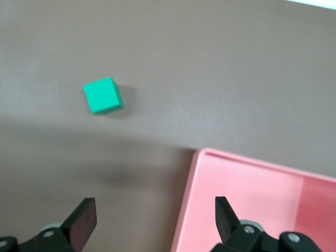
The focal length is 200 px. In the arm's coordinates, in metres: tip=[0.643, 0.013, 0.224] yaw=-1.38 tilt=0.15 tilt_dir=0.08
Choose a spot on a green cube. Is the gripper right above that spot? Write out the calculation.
Green cube: pixel (103, 95)
Where the gripper would land: (160, 162)
Offset right in the picture ≈ -0.092 m
Offset up in the picture ≈ 0.119 m
Picture right, in the arm's axes = (cos(yaw), sin(yaw)) = (cos(-1.38), sin(-1.38)) = (0.190, -0.982)
Picture up, in the arm's axes = (-sin(yaw), cos(yaw)) = (0.982, 0.190)
Move = offset right × picture right + offset up × picture up = -0.092 × (0.190, -0.982) + 0.119 × (0.982, 0.190) = (0.099, 0.113) m
New position = tip + move = (0.643, 0.013) + (0.099, 0.113) = (0.742, 0.126) m
Distance to move = √(0.099² + 0.113²) = 0.150 m
Lined up (within 0.02 m)? 0.150 ≥ 0.02, so no
